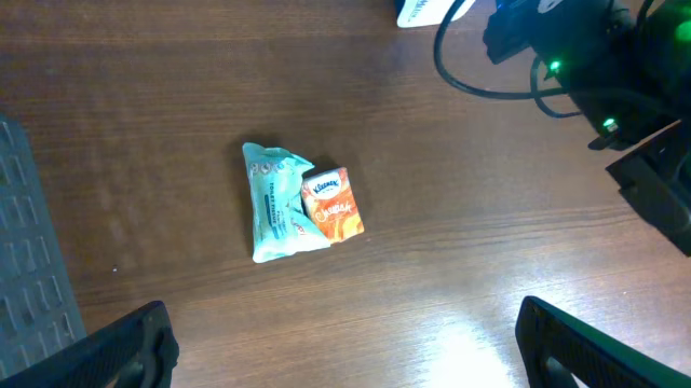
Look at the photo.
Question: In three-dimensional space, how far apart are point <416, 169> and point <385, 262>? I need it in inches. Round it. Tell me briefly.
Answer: ~5in

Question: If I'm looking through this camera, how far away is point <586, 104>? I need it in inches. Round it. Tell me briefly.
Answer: Approximately 10in.

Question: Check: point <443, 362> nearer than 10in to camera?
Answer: no

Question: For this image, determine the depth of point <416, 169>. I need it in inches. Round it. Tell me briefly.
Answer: Maybe 17in.

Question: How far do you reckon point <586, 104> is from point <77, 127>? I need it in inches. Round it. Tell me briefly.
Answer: Somewhere around 18in.

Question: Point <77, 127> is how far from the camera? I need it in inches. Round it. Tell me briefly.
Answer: 14in or so.

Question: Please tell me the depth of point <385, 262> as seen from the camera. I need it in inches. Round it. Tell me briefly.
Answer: Roughly 17in from the viewpoint.

